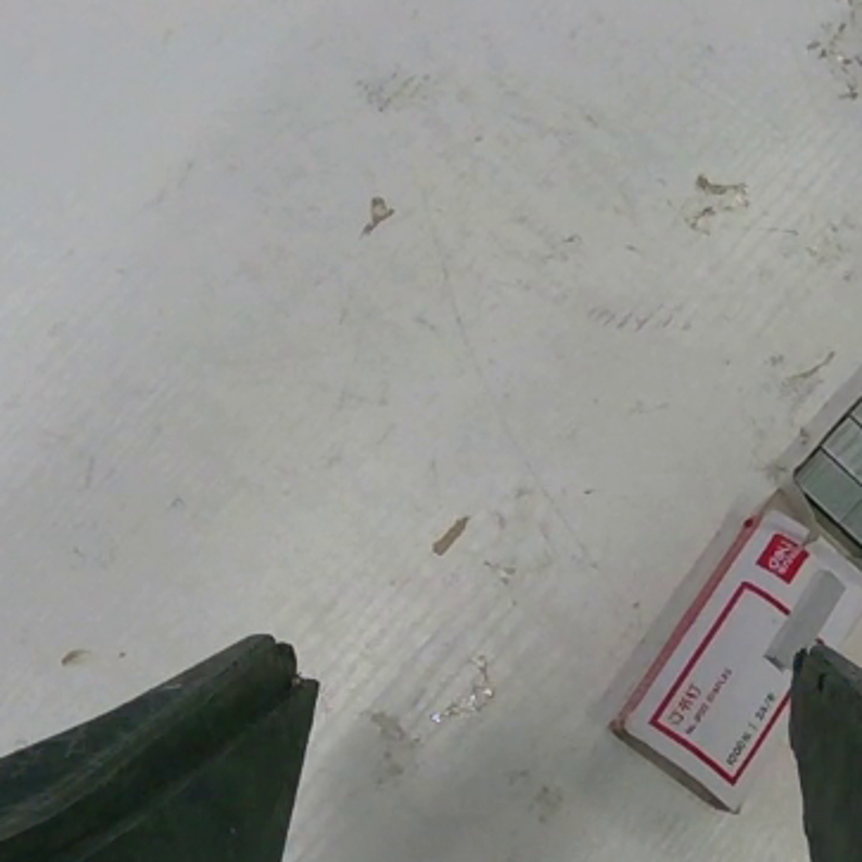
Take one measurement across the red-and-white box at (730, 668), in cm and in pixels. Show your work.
Actual size ~ 6.7 cm
Endpoints: (667, 768), (813, 539)
Apparent size = sqrt((813 - 667)**2 + (768 - 539)**2) = 272 px
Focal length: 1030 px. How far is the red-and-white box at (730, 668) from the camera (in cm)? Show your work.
Distance from the camera = focal length * actual size / apparent size = 1030 * 6.7 / 272 = 25.4 cm
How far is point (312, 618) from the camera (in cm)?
26.0
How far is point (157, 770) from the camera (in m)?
0.099
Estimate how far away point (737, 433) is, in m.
0.282
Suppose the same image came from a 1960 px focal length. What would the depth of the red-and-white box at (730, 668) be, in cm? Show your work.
Distance from the camera = focal length * actual size / apparent size = 1960 * 6.7 / 272 = 48.3 cm
